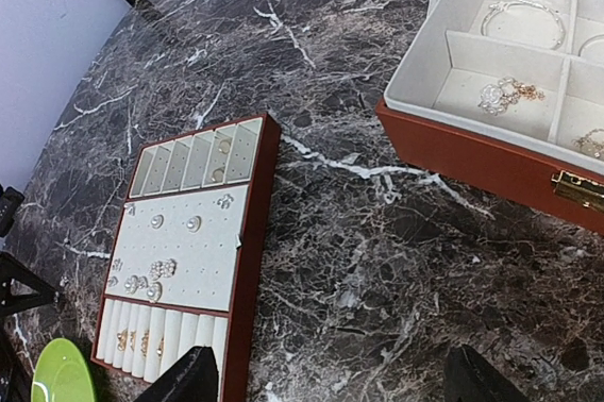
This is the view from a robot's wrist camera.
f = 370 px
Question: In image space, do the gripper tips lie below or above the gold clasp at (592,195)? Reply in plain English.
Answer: The gripper tips appear below the gold clasp at (592,195) in the photo.

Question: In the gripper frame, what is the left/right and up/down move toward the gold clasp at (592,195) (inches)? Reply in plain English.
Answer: To line the gripper up with the gold clasp at (592,195) in its own frame, it should move 4.4 in right and 1.1 in up.

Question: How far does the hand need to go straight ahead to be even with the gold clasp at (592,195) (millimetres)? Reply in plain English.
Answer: Projected onto the approach axis, the distance from the fingertips to the gold clasp at (592,195) comes to 51 mm.

